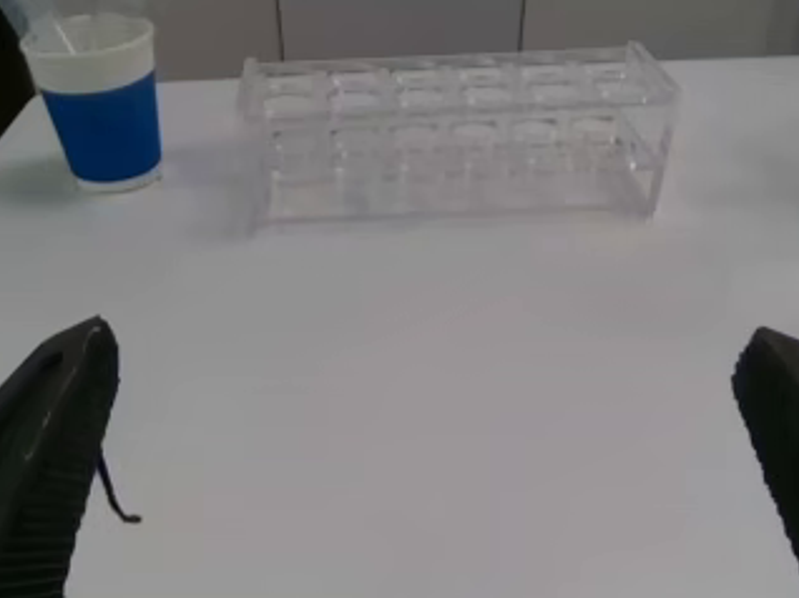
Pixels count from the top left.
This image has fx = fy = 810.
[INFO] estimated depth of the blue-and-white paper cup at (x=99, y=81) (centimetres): 46.9
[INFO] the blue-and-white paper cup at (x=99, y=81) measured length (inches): 4.2
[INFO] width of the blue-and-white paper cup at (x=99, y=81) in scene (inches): 2.6
